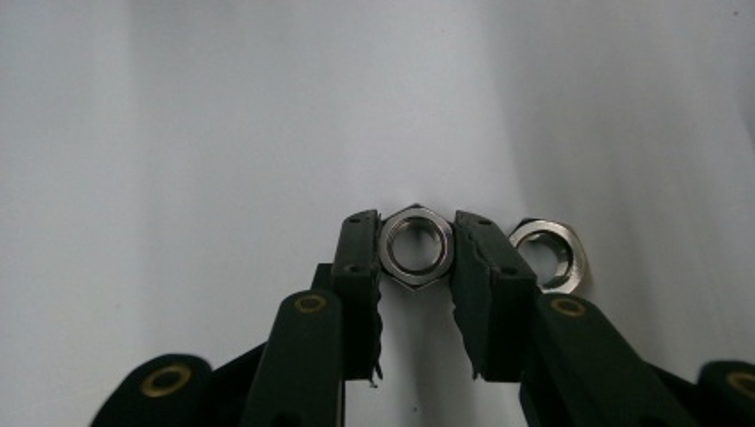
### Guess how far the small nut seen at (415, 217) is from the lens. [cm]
9.2 centimeters.

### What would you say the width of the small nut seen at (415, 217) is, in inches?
0.7 inches.

